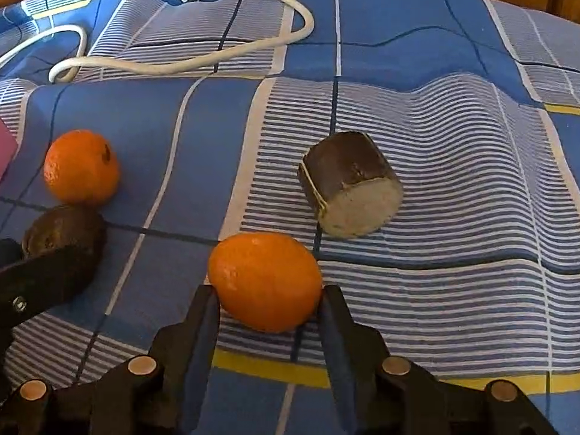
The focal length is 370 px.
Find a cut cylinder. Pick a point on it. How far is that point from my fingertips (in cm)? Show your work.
Where the fingertips would meet: at (270, 298), depth ≈ 12.9 cm
Cut cylinder: at (351, 183), depth ≈ 12.2 cm
Forward = object depth − fingertip depth = 12.2 − 12.9 = -0.7 cm
Right of the fingertips ≈ 2.7 cm
Down from the fingertips ≈ -4.1 cm
Straight-line distance = √(forward² + right² + down²) = √((-0.7)² + 2.7² + (-4.1)²) = 5.0 cm
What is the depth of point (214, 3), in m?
0.281
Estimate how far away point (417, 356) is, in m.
0.108
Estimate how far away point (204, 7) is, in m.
0.278
